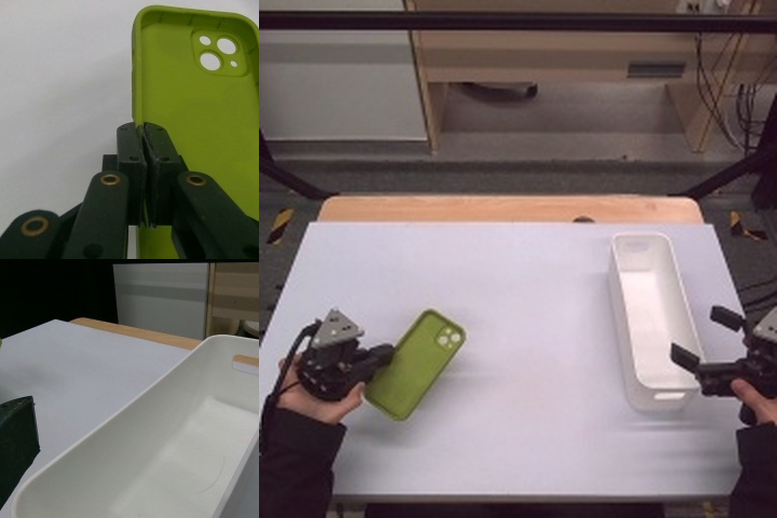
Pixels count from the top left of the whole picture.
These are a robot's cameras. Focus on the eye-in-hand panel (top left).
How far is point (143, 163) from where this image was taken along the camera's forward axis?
0.076 m

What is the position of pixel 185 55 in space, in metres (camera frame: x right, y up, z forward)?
(0.029, 0.039, 0.126)

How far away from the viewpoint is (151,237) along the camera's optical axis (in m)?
0.088

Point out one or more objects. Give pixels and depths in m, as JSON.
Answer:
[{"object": "lime-green phone case", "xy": [216, 124], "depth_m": 0.109}]

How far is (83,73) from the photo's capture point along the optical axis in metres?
0.238

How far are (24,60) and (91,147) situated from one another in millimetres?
127

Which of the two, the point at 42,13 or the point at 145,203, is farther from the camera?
the point at 42,13

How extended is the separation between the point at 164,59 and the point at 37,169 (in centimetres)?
12.9

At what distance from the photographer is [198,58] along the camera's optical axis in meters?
0.127

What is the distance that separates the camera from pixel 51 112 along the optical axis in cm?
21.1

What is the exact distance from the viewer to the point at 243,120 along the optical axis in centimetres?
11.3

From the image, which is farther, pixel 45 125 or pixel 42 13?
pixel 42 13

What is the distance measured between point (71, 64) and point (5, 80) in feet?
0.223

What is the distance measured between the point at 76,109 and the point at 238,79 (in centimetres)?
14.0

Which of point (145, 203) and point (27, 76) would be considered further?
point (27, 76)

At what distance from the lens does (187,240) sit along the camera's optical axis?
0.067 metres

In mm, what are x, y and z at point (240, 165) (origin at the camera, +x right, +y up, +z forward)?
(47, -16, 103)

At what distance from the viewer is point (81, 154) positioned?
0.192m
